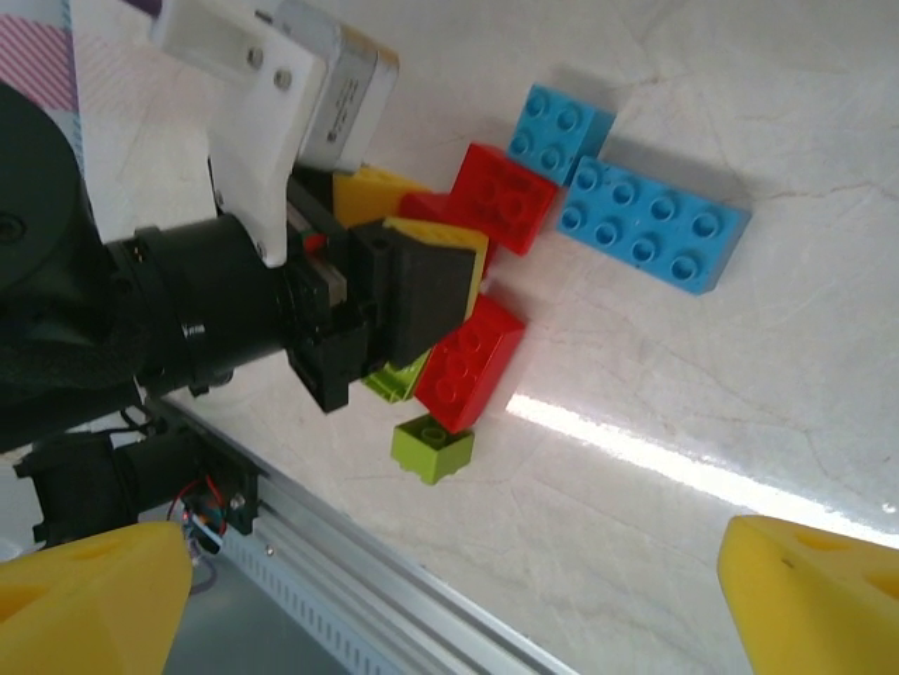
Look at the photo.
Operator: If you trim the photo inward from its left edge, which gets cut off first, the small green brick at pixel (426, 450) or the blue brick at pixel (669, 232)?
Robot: The small green brick.
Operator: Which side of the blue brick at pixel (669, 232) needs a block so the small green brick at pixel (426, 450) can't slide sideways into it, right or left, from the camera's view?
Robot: Left.
